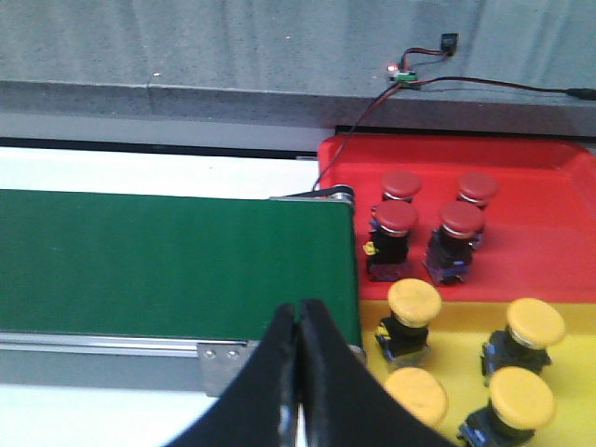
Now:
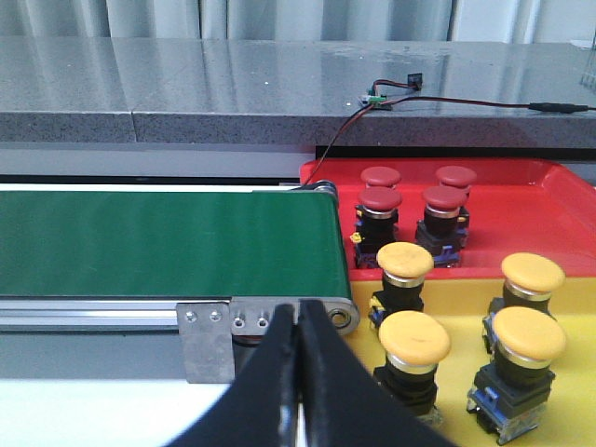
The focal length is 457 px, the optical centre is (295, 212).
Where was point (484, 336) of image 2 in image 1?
[481, 358]
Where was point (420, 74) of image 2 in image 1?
[456, 35]
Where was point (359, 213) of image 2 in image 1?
[374, 224]
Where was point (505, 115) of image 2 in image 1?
[540, 100]
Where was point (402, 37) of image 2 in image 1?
out of view
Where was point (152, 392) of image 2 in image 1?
[177, 403]
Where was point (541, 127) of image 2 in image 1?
[576, 115]
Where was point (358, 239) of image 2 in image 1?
[372, 251]
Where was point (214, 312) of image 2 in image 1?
[232, 351]
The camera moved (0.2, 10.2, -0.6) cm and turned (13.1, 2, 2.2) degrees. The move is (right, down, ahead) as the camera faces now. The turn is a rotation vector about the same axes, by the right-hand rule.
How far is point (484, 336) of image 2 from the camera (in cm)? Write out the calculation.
In image 1: (481, 358)
Lens distortion: small
Corrected for the turn = (481, 358) rotated by (-13.1, -2, -2.2) degrees = (489, 473)
Disparity in y = 473 − 336 = 137 px
Pixels from centre = 473 − 212 = 261 px
Depth = (focal length × move down − pixels from centre × move ahead) ÷ disparity = (457 × 10.2 − 261 × (-0.6)) ÷ 137 = (4661.4 − (-156.6)) ÷ 137 = 4818 ÷ 137 = 35.2 cm
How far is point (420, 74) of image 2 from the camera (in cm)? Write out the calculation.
In image 1: (456, 35)
Lens distortion: small
Corrected for the turn = (456, 35) rotated by (-13.1, -2, -2.2) degrees = (425, 143)
Disparity in y = 143 − 74 = 69 px
Pixels from centre = 143 − 212 = -69 px
Depth = (focal length × move down − pixels from centre × move ahead) ÷ disparity = (457 × 10.2 − (-69) × (-0.6)) ÷ 69 = (4661.4 − 41.4) ÷ 69 = 4620 ÷ 69 = 67.0 cm
